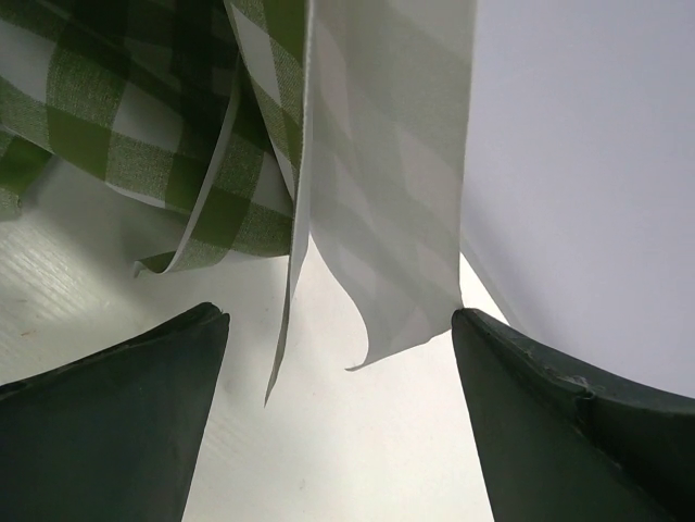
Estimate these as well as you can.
> I want to know how far the spot at (480,454) is from the camera. (in cm) Roughly is fine. Digits only.
12
> Give me the difference in range between the spot at (529,153) and the spot at (593,452), the first being farther. (in cm) Roughly is fine. Digits only.
29
> Tell me the distance from the camera to the spot at (456,467). (in cm) Roughly is fine. Digits only.
40
> what is distance of the spot at (269,436) to the camera
(in cm) Roughly is fine. Digits only.
28
> Give the depth of the spot at (26,116) relative to the camera. (in cm) Roughly is fine. Digits only.
17
